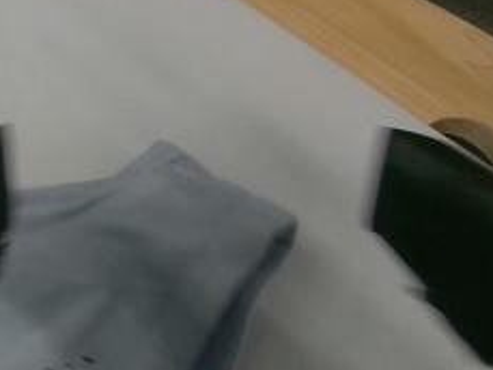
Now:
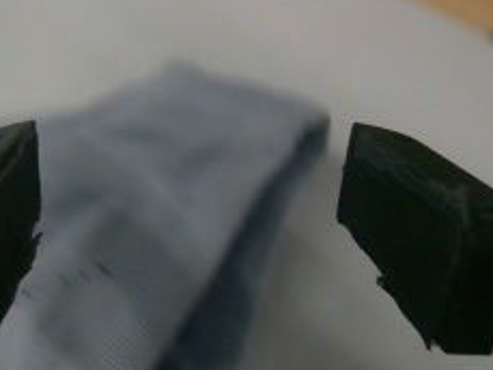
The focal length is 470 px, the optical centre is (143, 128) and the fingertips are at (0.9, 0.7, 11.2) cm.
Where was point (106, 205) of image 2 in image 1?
[90, 298]
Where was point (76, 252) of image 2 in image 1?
[62, 346]
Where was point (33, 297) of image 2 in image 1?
out of view
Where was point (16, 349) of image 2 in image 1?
out of view
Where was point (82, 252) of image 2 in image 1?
[68, 346]
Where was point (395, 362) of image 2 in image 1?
out of view
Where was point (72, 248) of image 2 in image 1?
[58, 341]
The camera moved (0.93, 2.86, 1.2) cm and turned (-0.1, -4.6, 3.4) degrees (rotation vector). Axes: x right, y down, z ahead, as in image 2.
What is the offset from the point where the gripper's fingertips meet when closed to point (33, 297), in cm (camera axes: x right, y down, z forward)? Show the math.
Same point in image 1: out of view, so can't triangulate
Estimated depth ≈ 13.7 cm
Right of the camera = (x - centre x) * depth / focal length = (33 - 143) * 13.7 / 470 = -3.2 cm
Down from the camera = (y - centre y) * depth / focal length = (297 - 128) * 13.7 / 470 = 4.9 cm
Offset = (right, down, depth) - fingertips = (-3.2, 4.9, 13.7) - (0.9, 0.7, 11.2) = (-4.1, 4.2, 2.5) cm
Between the fingers? no
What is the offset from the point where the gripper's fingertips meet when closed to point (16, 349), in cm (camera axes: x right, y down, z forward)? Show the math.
Same point in image 1: out of view, so can't triangulate
Estimated depth ≈ 12.8 cm
Right of the camera = (x - centre x) * depth / focal length = (16 - 143) * 12.8 / 470 = -3.5 cm
Down from the camera = (y - centre y) * depth / focal length = (349 - 128) * 12.8 / 470 = 6.0 cm
Offset = (right, down, depth) - fingertips = (-3.5, 6.0, 12.8) - (0.9, 0.7, 11.2) = (-4.4, 5.3, 1.6) cm
Between the fingers? no
